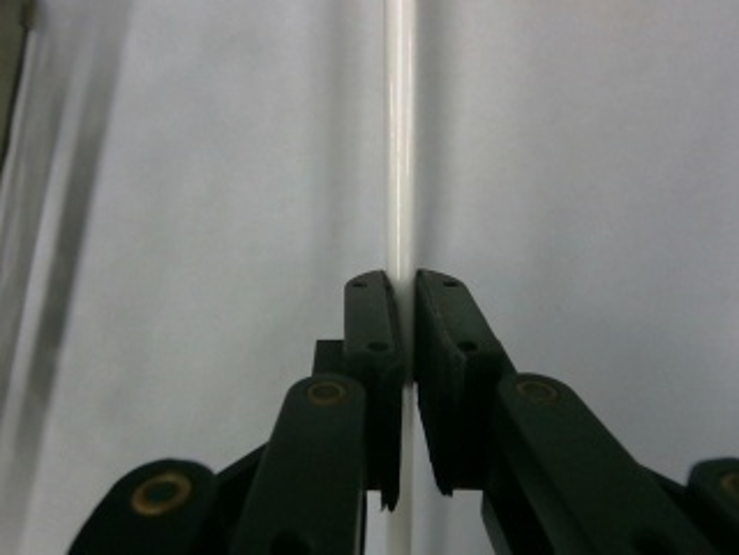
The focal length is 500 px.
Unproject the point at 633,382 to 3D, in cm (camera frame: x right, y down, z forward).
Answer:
(7.0, 2.8, 13.3)

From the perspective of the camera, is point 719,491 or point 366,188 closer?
point 719,491

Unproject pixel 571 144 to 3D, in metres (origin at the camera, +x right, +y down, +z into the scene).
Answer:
(0.052, -0.034, 0.129)

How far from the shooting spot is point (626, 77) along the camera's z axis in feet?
0.42

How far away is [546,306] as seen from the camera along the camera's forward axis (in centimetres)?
13.2

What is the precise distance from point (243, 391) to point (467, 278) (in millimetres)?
68

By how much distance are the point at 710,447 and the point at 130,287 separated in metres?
0.16

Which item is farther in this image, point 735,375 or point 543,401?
point 735,375

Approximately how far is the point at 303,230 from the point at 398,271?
1.86 inches

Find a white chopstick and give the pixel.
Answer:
[400, 139]

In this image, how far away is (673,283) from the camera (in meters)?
0.13

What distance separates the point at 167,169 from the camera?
134mm

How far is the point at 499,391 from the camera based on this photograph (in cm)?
6.8

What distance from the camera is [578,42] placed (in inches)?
5.02

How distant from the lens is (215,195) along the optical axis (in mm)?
134

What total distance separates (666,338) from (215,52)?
0.460 ft

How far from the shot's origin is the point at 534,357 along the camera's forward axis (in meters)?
0.13
